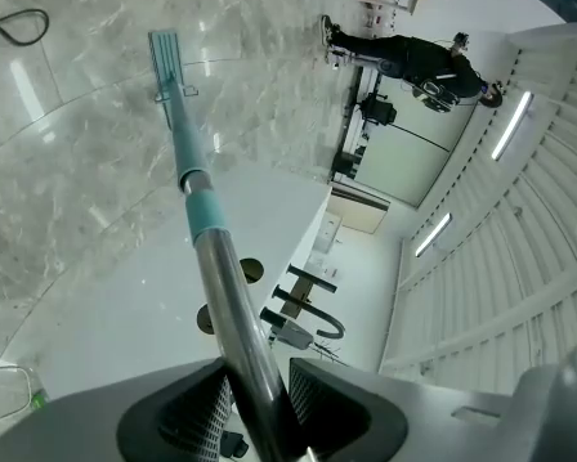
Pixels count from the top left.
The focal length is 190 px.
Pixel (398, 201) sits 5.35 metres from the camera.
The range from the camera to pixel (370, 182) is 5.45 metres.
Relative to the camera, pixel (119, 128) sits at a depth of 0.44 metres.
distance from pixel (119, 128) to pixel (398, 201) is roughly 6.12 metres
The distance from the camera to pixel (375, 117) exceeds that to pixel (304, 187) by 3.06 metres.
